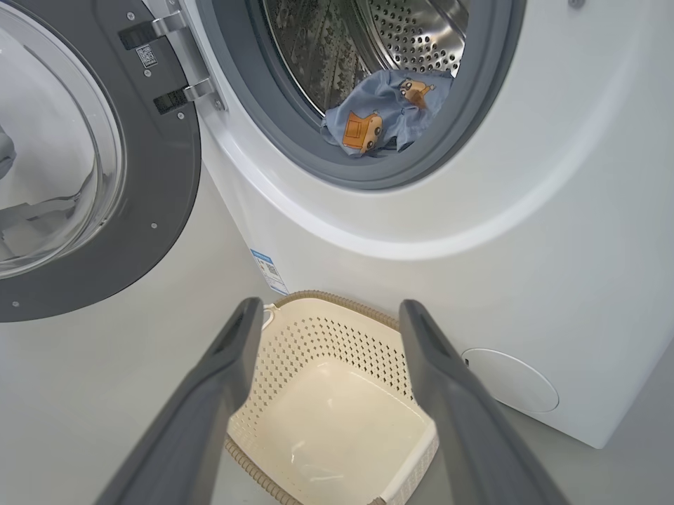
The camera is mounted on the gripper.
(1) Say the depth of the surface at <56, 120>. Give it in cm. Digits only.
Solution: 33.2
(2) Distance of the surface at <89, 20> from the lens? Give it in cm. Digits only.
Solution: 33.1
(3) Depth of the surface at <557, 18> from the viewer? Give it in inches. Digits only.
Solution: 7.1
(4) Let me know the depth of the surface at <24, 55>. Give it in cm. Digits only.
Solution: 29.2
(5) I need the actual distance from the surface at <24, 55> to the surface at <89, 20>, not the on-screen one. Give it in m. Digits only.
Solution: 0.077
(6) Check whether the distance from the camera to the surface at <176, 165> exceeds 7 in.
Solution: yes
